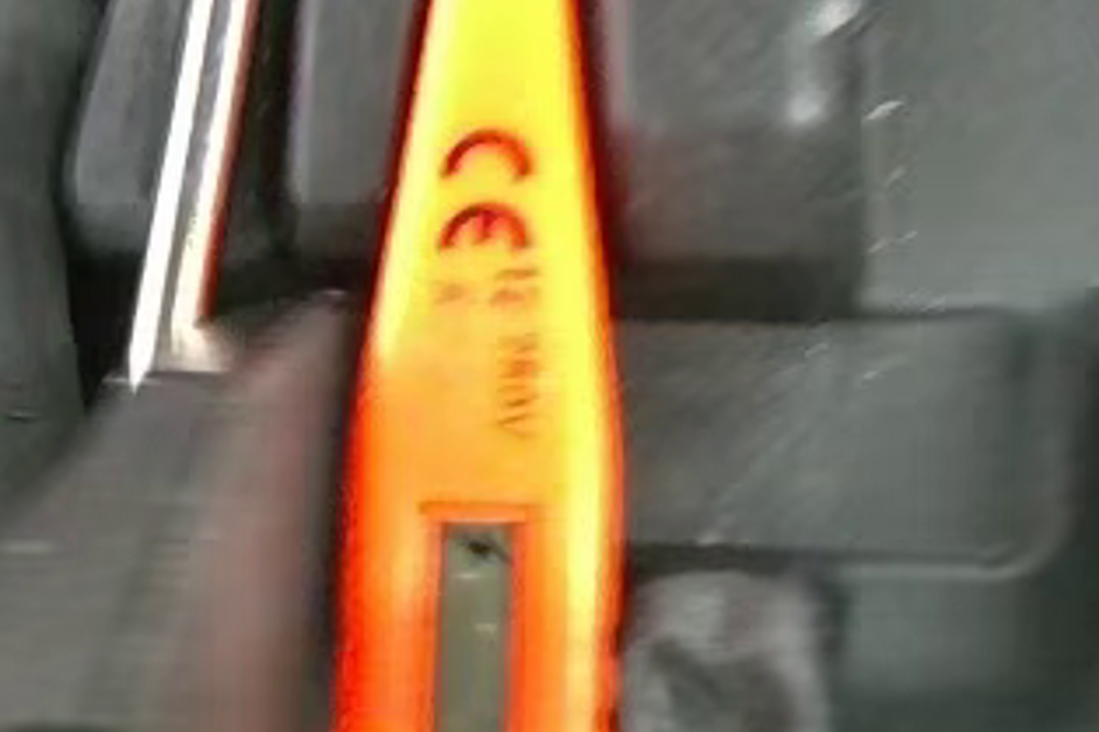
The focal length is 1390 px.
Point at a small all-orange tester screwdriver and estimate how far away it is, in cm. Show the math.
Location: (474, 436)
Endpoints: (373, 296), (611, 309)
Size in pixels = sqrt((611 - 373)^2 + (309 - 296)^2) = 238 px
Physical size ≈ 1.5 cm
Depth = focal length * physical size / size in pixels = 1390 * 1.5 / 238 = 8.8 cm
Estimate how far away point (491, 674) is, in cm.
8.3
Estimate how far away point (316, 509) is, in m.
0.089
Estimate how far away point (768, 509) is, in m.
0.095
